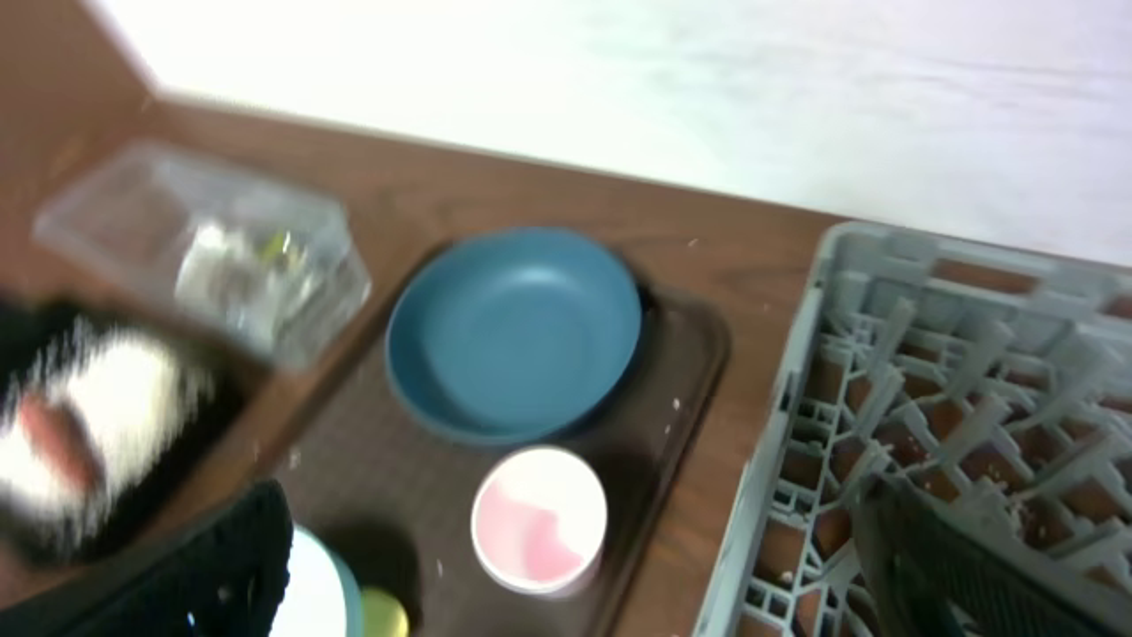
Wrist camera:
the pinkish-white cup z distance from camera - 38.1 cm.
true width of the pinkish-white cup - 7.5 cm.
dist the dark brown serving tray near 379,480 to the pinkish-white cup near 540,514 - 13.7 cm.
